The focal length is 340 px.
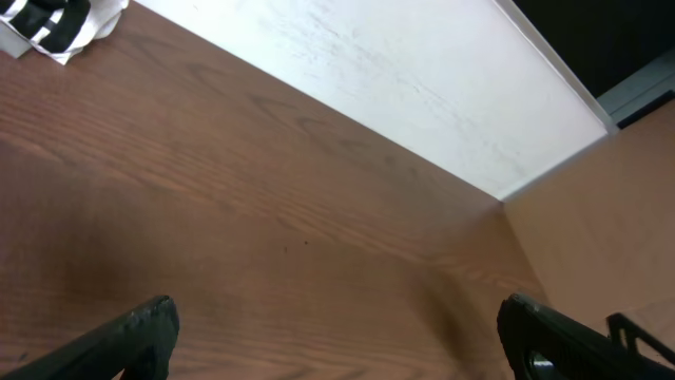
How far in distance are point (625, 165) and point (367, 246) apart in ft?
2.665

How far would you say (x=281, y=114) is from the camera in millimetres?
620

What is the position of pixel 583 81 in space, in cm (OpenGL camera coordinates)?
(64.8, 29.0, -90.2)

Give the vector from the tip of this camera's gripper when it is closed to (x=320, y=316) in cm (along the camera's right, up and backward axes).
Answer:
(-2.4, -12.2, -33.2)

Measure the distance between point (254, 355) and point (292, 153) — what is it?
325 millimetres

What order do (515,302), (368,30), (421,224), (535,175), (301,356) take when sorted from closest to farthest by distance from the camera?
(515,302), (301,356), (368,30), (421,224), (535,175)

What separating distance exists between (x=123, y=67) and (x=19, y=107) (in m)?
0.143

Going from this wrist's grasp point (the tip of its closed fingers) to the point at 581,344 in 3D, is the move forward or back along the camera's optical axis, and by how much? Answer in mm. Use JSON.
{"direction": "back", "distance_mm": 28}

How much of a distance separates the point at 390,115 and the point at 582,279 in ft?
2.174

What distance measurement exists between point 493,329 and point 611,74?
0.758m

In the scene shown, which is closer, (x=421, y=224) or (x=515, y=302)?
(x=515, y=302)

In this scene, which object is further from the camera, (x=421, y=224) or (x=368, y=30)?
(x=421, y=224)

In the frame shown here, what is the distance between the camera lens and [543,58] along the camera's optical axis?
73.7 cm

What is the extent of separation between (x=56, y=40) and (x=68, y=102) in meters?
0.069

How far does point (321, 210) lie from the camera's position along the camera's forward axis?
0.542 meters

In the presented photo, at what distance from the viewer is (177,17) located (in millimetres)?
570

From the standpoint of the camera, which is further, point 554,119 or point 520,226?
point 520,226

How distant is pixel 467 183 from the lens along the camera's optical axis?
3.401 ft

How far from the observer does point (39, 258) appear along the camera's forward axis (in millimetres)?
282

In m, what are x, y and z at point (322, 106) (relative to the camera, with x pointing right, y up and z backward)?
(-0.038, 0.182, -0.735)

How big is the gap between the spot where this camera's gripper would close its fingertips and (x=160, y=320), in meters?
0.046

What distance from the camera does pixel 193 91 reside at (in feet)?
1.674

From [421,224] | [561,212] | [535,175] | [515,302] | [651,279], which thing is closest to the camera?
[515,302]

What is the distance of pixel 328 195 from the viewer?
575mm

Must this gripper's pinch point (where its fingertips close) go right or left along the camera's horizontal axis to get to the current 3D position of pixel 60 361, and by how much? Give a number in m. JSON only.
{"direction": "left", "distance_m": 0.048}

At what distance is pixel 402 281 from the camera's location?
1.870 feet

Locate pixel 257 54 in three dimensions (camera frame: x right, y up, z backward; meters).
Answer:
(-0.154, 0.255, -0.639)
